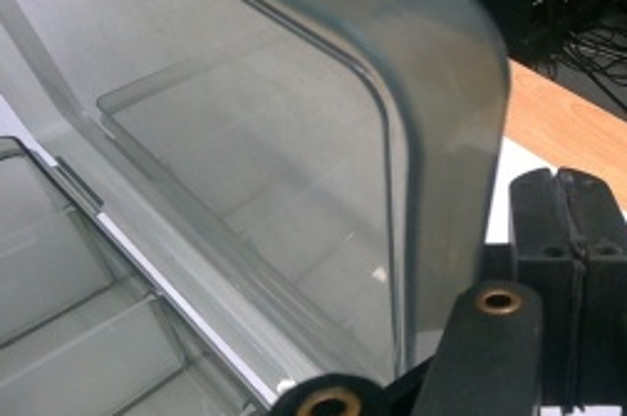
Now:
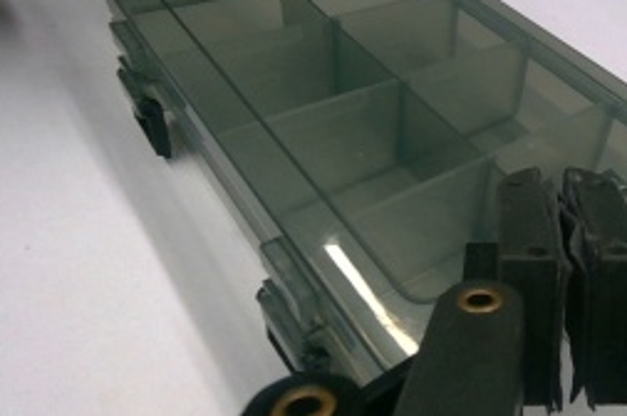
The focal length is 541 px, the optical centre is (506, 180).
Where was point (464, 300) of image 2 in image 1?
on the gripper
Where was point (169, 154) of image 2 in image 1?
out of view
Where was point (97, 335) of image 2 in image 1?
out of view
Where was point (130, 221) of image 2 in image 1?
out of view
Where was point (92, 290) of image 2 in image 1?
out of view
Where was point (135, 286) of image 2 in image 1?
out of view
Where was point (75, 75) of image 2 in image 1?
out of view
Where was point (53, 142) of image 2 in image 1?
out of view
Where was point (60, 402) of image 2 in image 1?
out of view
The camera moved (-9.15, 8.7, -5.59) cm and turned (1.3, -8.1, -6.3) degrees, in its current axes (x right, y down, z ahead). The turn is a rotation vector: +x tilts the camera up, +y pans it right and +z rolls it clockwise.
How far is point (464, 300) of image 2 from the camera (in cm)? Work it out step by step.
Same point in image 1: it moves with the camera, so can't triangulate
Depth by eye ≈ 7.0 cm
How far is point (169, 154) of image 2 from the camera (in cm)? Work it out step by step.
Same point in image 1: out of view, so can't triangulate
Depth by eye ≈ 20.0 cm
